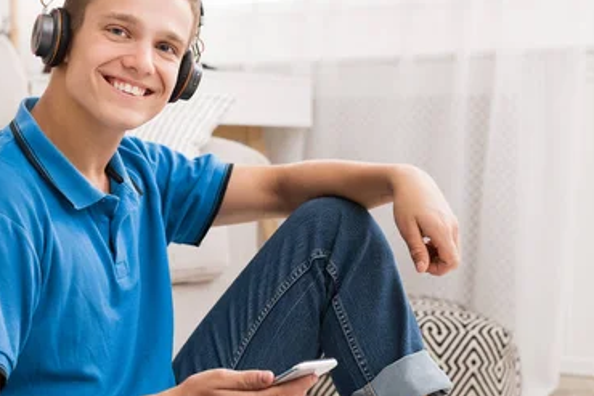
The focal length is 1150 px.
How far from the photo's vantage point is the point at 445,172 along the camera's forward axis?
109 inches

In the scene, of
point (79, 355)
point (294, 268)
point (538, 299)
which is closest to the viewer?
point (79, 355)

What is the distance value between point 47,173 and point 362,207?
1.35ft

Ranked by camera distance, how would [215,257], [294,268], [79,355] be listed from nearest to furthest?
[79,355]
[294,268]
[215,257]

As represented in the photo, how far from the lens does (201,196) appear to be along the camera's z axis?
1.42m

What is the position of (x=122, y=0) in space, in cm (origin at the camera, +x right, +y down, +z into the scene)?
(-18, -20, 118)

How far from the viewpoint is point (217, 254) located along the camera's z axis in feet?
7.30

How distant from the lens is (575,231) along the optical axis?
106 inches

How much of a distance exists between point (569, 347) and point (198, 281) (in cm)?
97

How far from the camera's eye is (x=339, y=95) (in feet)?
9.69

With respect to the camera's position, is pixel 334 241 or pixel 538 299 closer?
pixel 334 241

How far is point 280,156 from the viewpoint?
3098 millimetres

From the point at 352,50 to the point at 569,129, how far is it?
0.64 metres

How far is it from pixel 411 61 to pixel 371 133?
8.4 inches

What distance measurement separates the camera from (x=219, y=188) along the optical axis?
4.70ft

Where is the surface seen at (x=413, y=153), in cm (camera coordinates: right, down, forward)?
(29, -11, 284)

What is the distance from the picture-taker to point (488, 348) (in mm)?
2294

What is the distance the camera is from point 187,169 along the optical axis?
142cm

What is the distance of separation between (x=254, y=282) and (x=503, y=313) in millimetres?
1426

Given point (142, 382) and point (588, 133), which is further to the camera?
point (588, 133)

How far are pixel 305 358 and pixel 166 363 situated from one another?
0.18 m

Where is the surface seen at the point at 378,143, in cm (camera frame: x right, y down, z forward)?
(20, -14, 288)

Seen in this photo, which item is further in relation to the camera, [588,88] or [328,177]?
[588,88]
